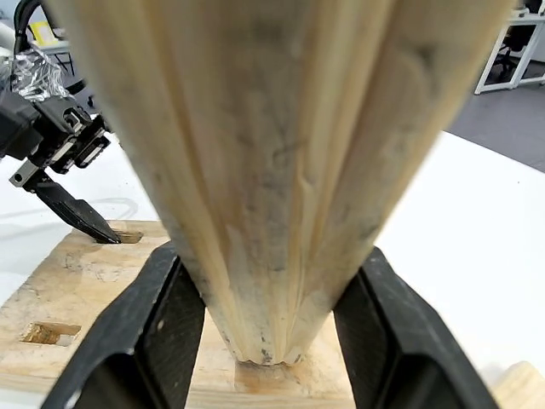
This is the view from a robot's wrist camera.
Depth estimate for the spot at pixel (183, 285), please.
A) 4.2 centimeters
B) 6.6 centimeters
B) 6.6 centimeters
How far is the spot at pixel (50, 265) from where the picture was taken?
A) 20.0 centimeters
B) 33.4 centimeters
A) 20.0 centimeters
how far away is the spot at pixel (507, 237) from the camera in this shot
A) 21.5 centimeters
B) 3.4 centimeters
C) 11.6 centimeters
D) 6.3 centimeters
A) 21.5 centimeters
closer one? the spot at pixel (226, 381) / the spot at pixel (264, 344)
A) the spot at pixel (226, 381)
B) the spot at pixel (264, 344)
B) the spot at pixel (264, 344)
Compute the norm of the vector from the spot at pixel (264, 344) to the spot at pixel (50, 265).
A) 37.2 centimeters
B) 10.5 centimeters
C) 19.7 centimeters
D) 70.0 centimeters
C) 19.7 centimeters
Which object lies further away from the lens, the spot at pixel (484, 193) or the spot at pixel (296, 349)?
A) the spot at pixel (484, 193)
B) the spot at pixel (296, 349)
A) the spot at pixel (484, 193)
